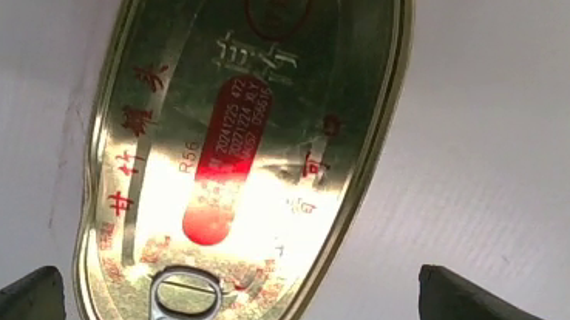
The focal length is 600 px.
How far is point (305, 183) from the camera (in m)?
0.161
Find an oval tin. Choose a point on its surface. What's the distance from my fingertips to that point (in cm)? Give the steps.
Where the fingertips would meet: at (239, 280), depth ≈ 14.9 cm
Oval tin: at (252, 81), depth ≈ 14.6 cm
Forward = object depth − fingertip depth = 14.6 − 14.9 = -0.3 cm
Right of the fingertips ≈ 0.3 cm
Down from the fingertips ≈ -4.9 cm
Distance = √(forward² + right² + down²) = √((-0.3)² + 0.3² + (-4.9)²) = 4.9 cm
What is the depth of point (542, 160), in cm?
19.9
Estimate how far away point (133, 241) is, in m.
0.166
